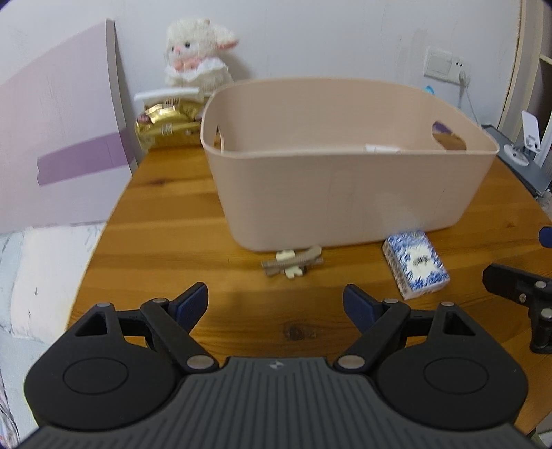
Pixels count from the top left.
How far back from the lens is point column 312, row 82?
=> ~11.7 inches.
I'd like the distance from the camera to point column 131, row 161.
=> ~21.9 inches.
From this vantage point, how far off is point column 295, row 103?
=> ~12.4 inches.
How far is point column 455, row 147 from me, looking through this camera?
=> ~16.0 inches.
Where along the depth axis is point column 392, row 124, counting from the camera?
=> ~13.5 inches.
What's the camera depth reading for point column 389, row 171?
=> ~6.6 inches.
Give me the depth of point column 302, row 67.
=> ~20.6 inches.
